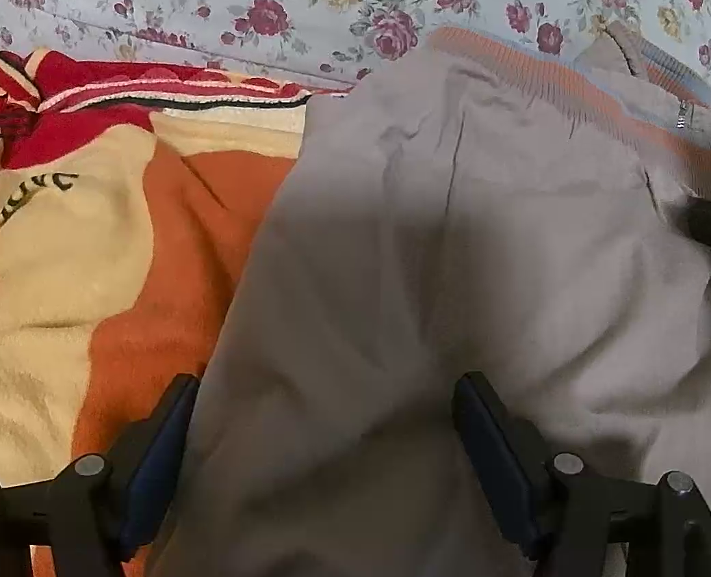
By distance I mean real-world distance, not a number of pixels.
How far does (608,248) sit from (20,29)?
0.380m

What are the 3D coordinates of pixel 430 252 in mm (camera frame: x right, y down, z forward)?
(22, -11, 124)

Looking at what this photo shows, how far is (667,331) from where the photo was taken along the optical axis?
108 millimetres

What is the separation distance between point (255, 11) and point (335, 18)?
0.048 metres

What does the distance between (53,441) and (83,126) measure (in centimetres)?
18.1

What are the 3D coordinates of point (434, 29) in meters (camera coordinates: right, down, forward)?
(0.048, -0.149, 0.208)

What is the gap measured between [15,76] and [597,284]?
0.353 m

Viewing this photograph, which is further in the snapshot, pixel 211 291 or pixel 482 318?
pixel 211 291

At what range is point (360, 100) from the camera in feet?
0.487

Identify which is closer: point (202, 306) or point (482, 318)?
point (482, 318)

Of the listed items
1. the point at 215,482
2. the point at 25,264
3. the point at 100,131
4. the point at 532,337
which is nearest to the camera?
the point at 215,482

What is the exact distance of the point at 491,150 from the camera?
0.146m

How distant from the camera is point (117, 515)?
6.0 centimetres

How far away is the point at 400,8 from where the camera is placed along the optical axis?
20.2cm

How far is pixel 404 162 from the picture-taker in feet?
0.447

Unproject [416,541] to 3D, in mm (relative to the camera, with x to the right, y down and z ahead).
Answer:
(15, 58, 84)

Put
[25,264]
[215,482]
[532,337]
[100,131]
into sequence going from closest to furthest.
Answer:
[215,482] < [532,337] < [25,264] < [100,131]

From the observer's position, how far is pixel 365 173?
13.1 centimetres

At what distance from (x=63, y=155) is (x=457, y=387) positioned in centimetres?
22.5

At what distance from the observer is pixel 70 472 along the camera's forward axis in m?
0.064

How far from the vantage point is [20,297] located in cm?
12.2

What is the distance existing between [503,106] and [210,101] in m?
0.164

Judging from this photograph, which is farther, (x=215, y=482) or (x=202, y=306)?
(x=202, y=306)
